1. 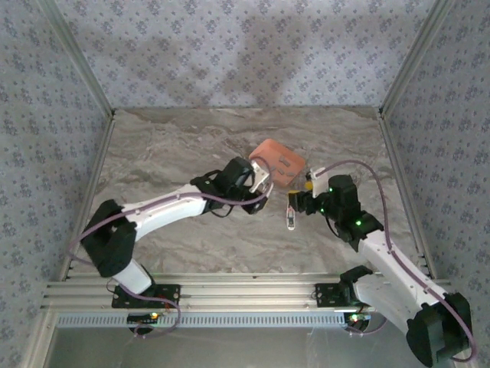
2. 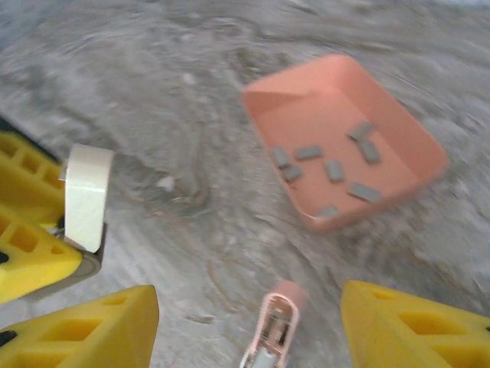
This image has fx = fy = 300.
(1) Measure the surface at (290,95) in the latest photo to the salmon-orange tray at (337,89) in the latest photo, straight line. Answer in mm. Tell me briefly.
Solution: About 58 mm, straight-line.
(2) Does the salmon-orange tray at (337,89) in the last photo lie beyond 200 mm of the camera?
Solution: yes
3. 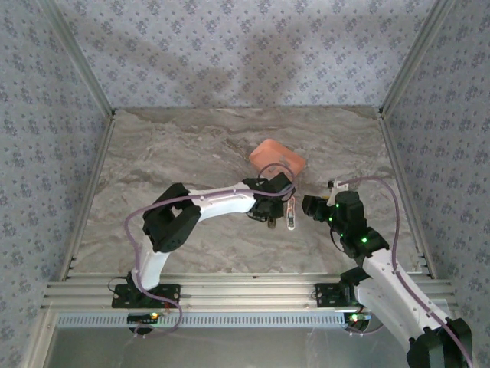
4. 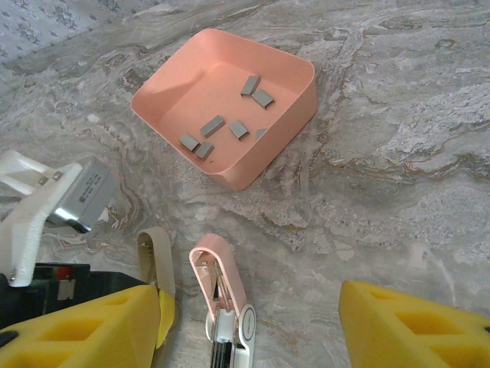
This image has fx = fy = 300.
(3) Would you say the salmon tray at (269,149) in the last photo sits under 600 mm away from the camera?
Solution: yes
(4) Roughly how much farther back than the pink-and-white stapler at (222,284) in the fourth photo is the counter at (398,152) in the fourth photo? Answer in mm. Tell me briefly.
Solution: Looks like 35 mm.
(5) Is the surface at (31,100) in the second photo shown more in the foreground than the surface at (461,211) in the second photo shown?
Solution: no
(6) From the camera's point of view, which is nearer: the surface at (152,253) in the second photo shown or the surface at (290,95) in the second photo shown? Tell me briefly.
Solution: The surface at (152,253) in the second photo shown.
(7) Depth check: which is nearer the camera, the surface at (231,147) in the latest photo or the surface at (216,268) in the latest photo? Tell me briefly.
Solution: The surface at (216,268) in the latest photo is closer.
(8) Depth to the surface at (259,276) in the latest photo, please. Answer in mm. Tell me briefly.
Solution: Estimated at 228 mm.
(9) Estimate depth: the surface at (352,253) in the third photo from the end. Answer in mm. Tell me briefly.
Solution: Looks like 253 mm.
